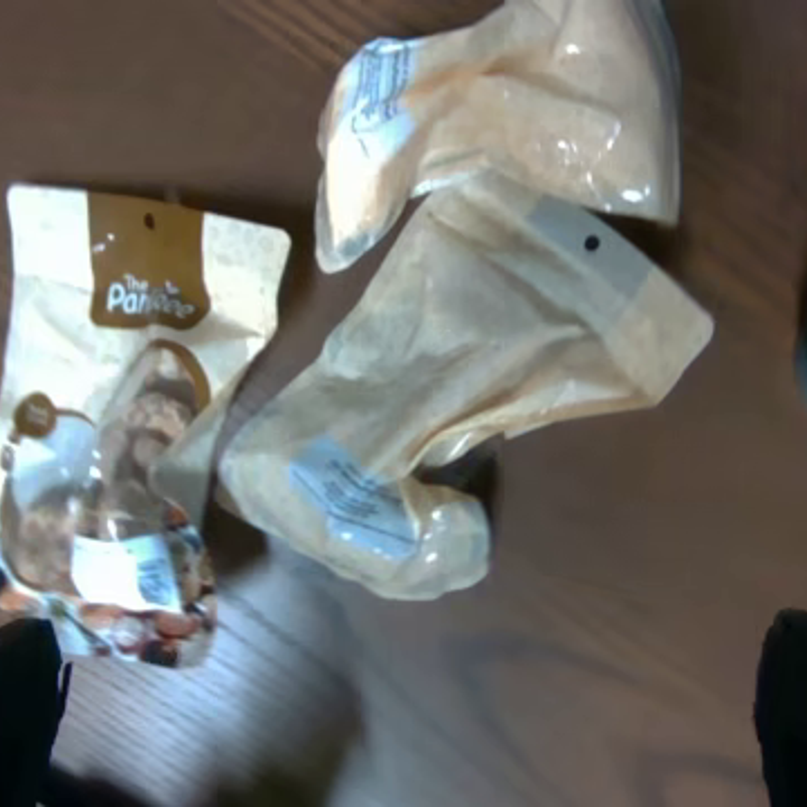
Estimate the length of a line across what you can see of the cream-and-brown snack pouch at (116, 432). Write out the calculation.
True size ≈ 22.2 cm
Endpoints: (84, 653), (151, 201)
Size in pixels = √((151 - 84)² + (653 - 201)²) = 457 px
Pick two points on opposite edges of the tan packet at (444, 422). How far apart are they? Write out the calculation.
True size ≈ 20.3 cm
Endpoints: (329, 566), (603, 225)
Size in pixels = √((603 - 329)² + (566 - 225)²) = 437 px
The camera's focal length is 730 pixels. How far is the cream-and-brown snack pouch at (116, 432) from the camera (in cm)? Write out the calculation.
Distance from the camera = focal length · true size / size in pixels = 730 · 22.2 / 457 = 35.5 cm
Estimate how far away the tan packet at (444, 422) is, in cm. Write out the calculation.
Distance from the camera = focal length · true size / size in pixels = 730 · 20.3 / 437 = 33.9 cm
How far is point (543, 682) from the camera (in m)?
0.374
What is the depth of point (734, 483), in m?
0.368
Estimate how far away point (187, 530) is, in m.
0.340
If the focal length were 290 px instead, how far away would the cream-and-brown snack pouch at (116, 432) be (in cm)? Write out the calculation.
Distance from the camera = focal length · true size / size in pixels = 290 · 22.2 / 457 = 14.1 cm
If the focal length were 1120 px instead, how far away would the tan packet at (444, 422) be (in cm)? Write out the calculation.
Distance from the camera = focal length · true size / size in pixels = 1120 · 20.3 / 437 = 52.0 cm
